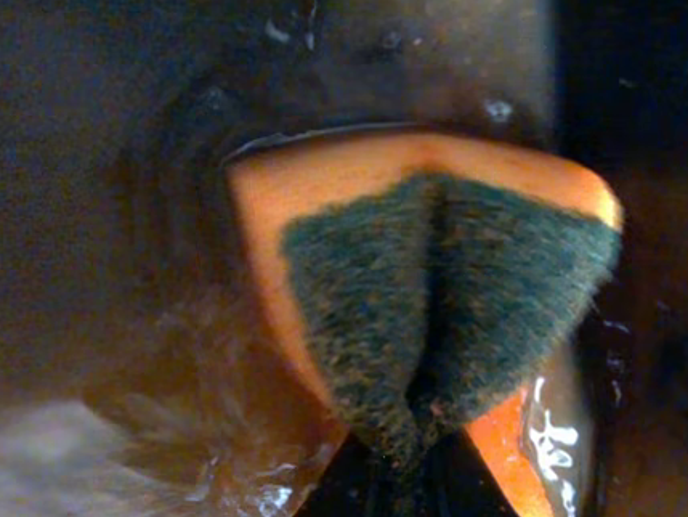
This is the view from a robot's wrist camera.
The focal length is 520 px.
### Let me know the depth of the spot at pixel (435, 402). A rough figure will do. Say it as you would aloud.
Eighty-two millimetres.

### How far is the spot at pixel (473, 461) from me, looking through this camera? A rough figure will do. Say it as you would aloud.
Seventy millimetres.

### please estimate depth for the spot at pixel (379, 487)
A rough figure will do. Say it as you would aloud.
Seventy-one millimetres.

